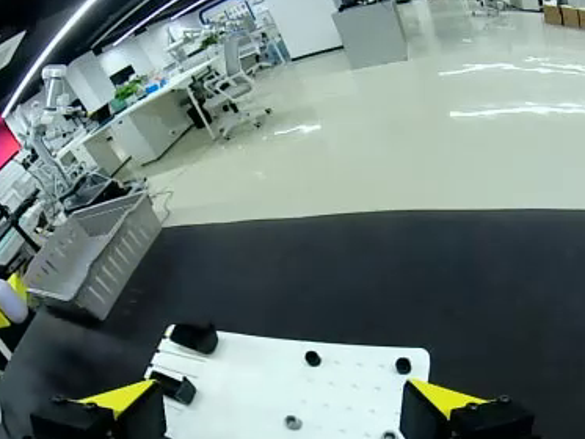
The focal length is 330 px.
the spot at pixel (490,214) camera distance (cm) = 33.1
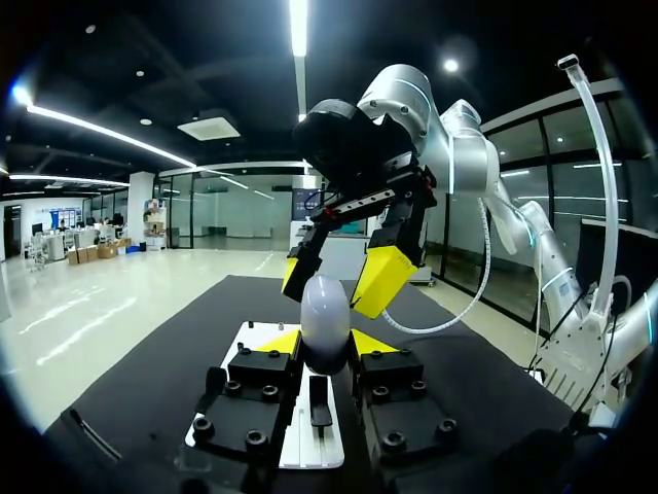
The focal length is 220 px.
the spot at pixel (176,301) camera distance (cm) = 189.2
